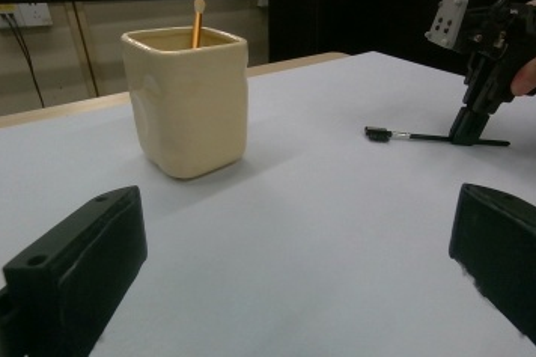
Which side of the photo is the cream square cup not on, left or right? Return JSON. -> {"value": "right"}
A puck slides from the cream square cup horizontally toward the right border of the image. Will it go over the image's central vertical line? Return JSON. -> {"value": "yes"}
